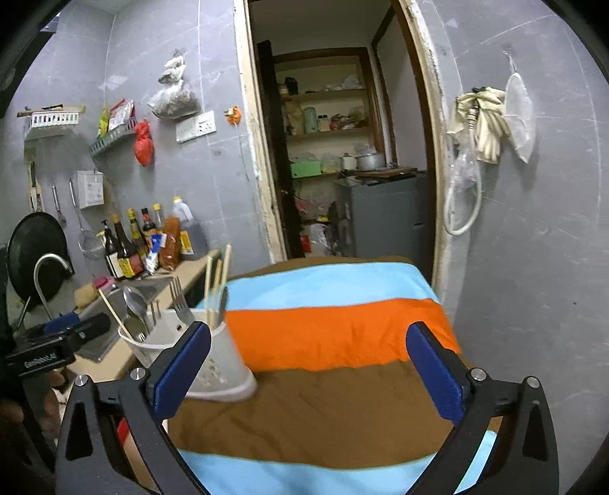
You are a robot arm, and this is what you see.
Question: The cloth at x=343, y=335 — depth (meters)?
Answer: 0.379 meters.

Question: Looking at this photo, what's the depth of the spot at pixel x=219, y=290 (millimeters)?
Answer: I'd estimate 263 millimeters.

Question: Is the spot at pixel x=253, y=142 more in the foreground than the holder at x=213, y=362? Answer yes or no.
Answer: No

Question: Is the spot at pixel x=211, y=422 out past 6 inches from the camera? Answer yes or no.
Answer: Yes

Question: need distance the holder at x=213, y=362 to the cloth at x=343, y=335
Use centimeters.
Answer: It's about 21.8 centimeters.

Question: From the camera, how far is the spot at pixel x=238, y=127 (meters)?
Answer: I'd say 0.723 meters.

